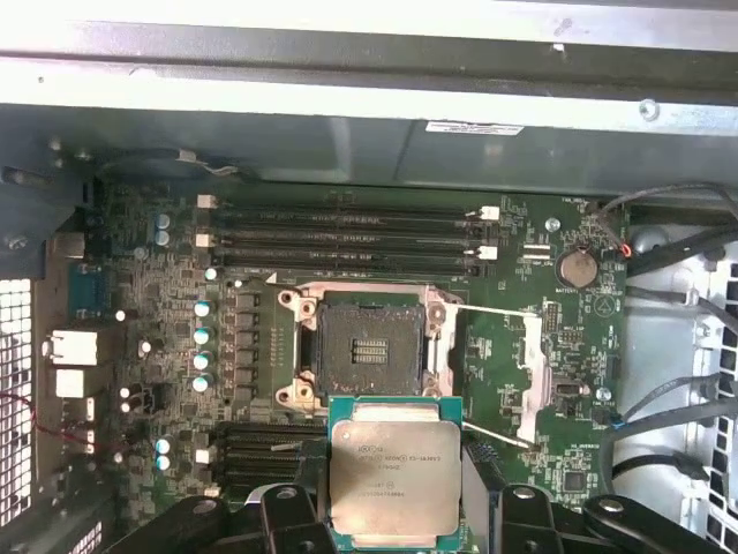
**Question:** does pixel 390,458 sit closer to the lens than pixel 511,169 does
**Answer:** Yep.

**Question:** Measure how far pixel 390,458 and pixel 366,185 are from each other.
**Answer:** Approximately 15.5 centimeters.

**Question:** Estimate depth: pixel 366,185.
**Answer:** Approximately 25.5 centimeters.

